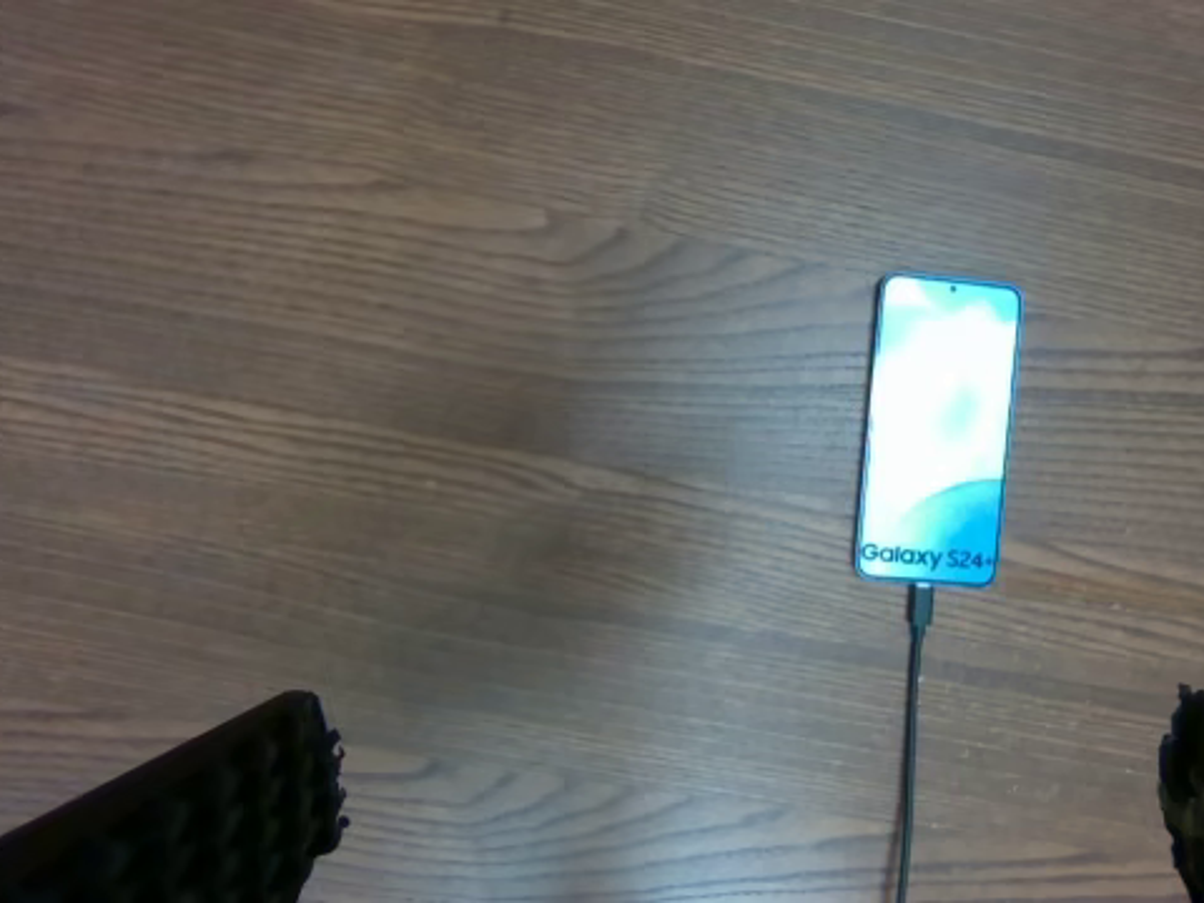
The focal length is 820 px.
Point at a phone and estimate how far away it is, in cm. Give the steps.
Location: (944, 362)
Opposite edges: (924, 581), (952, 279)
Size in pixels = sqrt((952 - 924)**2 + (581 - 279)**2) = 303 px
Real size ~ 15.6 cm
Distance from the camera = focal length * real size / size in pixels = 820 * 15.6 / 303 = 42.2 cm
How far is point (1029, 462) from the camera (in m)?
0.43
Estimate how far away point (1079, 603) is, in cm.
43.8
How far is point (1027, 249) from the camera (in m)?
0.43
